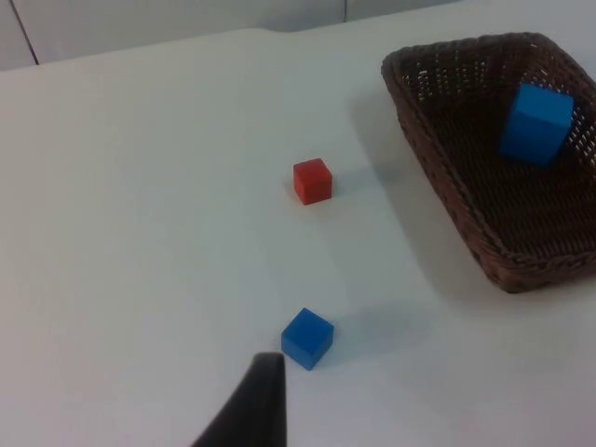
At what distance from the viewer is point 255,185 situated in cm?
56.1

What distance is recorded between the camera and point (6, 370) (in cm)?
43.5

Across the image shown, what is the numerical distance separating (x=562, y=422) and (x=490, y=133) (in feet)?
0.995

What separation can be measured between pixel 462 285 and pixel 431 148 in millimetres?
120

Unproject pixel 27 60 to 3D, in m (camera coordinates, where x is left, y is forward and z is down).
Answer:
(0.331, 0.697, -0.209)

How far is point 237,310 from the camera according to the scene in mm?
466

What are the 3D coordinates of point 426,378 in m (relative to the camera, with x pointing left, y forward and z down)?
(-0.093, 0.426, 0.107)

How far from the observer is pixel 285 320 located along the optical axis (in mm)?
460

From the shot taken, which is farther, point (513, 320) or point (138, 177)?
point (138, 177)

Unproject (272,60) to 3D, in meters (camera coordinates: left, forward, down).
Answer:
(0.036, 0.704, -0.213)

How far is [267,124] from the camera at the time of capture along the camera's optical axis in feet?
2.043

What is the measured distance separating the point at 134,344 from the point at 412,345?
21.6cm

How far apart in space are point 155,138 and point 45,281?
197 mm

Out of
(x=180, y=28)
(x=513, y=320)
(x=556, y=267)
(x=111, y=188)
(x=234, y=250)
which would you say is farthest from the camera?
(x=180, y=28)

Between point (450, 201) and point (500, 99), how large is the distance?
0.201 meters

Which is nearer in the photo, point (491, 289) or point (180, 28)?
point (491, 289)

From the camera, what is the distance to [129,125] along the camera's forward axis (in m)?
0.624

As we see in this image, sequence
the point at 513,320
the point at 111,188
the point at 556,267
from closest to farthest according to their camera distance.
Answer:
the point at 556,267 < the point at 513,320 < the point at 111,188

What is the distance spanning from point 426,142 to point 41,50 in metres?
0.483

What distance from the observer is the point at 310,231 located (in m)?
0.522

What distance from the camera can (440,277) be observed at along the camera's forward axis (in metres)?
0.486

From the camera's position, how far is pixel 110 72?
690 mm

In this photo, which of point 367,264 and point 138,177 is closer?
point 367,264
